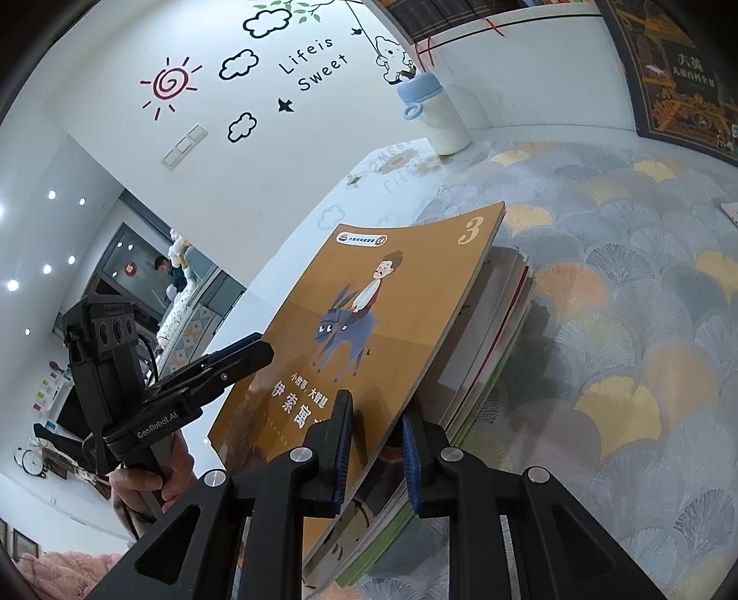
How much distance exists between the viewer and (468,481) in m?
0.065

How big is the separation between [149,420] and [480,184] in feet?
1.225

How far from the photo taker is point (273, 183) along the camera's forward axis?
4.077 ft

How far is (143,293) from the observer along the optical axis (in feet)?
11.548

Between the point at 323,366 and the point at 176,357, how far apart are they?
158.5 cm

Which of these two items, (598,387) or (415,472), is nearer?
(415,472)

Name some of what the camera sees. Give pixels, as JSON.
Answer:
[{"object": "red sun", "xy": [171, 86]}]

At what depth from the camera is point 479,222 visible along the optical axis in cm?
13.7

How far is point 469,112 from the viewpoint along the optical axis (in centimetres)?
35.9

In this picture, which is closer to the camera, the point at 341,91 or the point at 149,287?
the point at 341,91

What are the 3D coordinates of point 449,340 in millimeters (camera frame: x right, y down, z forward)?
(39, 7, 140)

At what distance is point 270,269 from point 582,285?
0.522 meters

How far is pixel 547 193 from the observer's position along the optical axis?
0.709 feet

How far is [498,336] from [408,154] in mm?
482

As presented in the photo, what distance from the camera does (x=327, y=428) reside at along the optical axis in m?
0.095

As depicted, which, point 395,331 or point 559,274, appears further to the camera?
point 559,274

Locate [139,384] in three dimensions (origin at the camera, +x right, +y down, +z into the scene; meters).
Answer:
(-0.191, 0.047, 0.170)

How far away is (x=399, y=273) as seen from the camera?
0.162 metres
